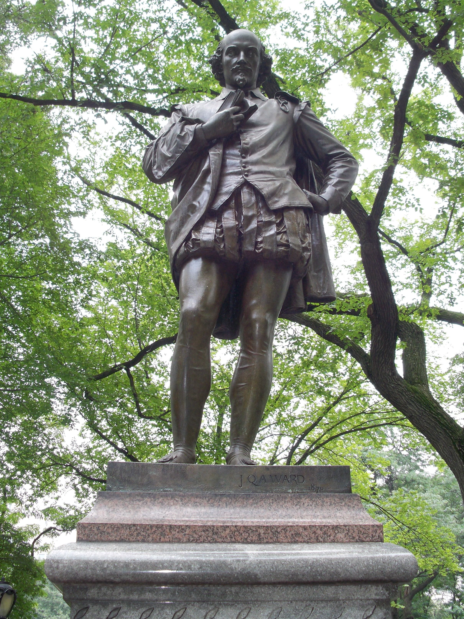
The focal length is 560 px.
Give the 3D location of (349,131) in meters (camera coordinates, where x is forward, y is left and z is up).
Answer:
(11.08, -2.34, 3.53)

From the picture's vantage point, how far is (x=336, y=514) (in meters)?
2.33

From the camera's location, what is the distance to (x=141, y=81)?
991cm

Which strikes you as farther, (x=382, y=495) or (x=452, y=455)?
(x=382, y=495)

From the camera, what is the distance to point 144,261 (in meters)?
12.7

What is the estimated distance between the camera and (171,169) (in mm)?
3193

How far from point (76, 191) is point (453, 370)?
1084 cm

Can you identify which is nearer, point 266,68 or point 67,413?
point 266,68

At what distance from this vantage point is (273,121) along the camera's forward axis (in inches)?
134

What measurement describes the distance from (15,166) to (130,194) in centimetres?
561

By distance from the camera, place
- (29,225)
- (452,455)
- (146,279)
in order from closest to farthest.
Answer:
(452,455) < (29,225) < (146,279)

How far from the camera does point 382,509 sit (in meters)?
14.8

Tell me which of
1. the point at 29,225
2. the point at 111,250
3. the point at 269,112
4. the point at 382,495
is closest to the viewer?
the point at 269,112

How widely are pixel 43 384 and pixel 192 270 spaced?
6.86m

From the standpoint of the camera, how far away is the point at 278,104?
11.6 feet

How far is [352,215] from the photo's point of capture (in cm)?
884

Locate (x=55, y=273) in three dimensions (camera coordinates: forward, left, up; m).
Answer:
(10.08, 3.18, 0.64)

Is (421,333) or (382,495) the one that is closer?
(421,333)

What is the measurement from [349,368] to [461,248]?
3.59m

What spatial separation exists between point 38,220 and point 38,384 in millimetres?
2650

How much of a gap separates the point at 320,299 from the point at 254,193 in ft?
2.41

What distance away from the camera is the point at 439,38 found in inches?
296

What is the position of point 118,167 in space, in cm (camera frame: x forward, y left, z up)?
(1333, 272, 340)
